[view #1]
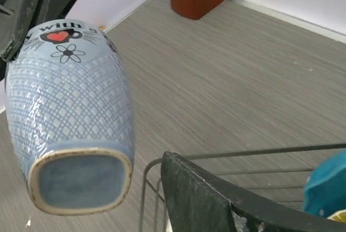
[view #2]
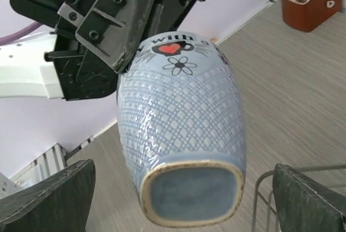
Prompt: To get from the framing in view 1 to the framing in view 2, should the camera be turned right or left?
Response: Left.

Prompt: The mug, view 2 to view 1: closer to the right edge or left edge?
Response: Left edge.

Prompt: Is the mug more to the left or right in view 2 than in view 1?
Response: Right.

